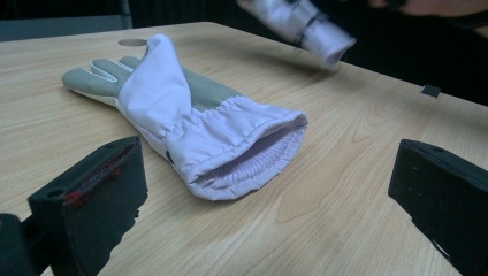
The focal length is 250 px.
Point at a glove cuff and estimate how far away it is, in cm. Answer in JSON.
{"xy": [233, 146], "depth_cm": 15.9}
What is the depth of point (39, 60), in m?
0.325
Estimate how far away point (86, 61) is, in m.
0.339
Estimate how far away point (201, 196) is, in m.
0.148
